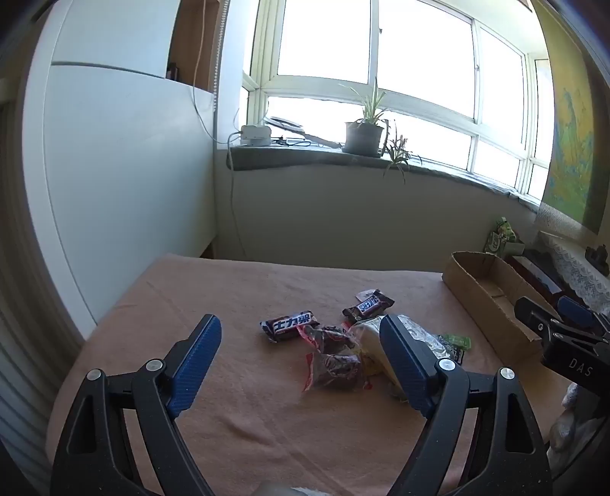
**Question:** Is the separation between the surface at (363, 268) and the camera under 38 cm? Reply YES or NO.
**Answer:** NO

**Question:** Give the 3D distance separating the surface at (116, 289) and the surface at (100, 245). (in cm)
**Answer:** 8.7 cm

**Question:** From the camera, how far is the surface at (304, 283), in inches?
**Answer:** 15.8 in

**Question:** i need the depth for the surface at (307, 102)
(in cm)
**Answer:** 125.3 cm

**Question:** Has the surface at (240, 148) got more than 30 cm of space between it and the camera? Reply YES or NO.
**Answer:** YES

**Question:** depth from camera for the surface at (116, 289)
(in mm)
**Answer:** 314 mm

